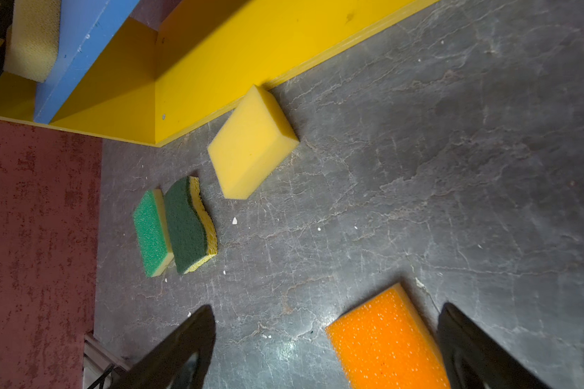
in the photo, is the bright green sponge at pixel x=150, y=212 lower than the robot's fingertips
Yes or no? no
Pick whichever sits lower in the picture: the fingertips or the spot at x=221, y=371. the spot at x=221, y=371
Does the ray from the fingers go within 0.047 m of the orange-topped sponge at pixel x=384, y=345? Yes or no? no
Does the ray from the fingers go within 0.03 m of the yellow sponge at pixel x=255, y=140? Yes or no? no
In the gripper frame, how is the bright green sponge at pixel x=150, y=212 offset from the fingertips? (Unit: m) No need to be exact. 0.28 m to the left / 0.11 m down / 0.26 m forward
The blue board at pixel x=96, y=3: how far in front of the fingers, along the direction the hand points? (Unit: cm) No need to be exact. 14 cm
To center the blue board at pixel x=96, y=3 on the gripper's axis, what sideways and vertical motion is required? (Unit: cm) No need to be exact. 16 cm to the left / 12 cm up
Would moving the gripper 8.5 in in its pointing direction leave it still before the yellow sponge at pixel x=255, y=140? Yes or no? no
